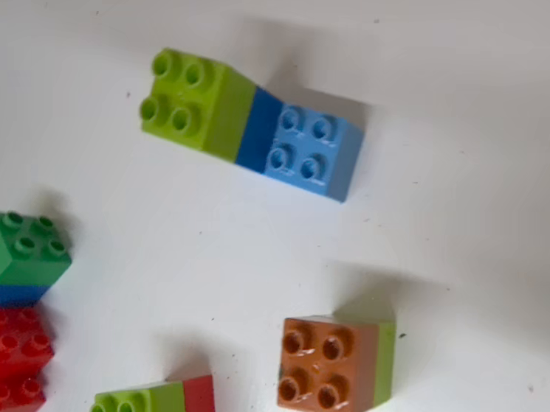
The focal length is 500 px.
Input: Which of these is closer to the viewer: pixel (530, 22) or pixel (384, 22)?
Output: pixel (530, 22)
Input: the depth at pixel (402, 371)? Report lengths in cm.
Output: 19.5
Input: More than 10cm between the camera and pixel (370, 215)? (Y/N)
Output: Y
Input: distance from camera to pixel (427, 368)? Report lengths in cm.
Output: 18.9
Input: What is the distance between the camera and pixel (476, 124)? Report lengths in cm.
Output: 19.5
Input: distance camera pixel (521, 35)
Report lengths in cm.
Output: 19.1
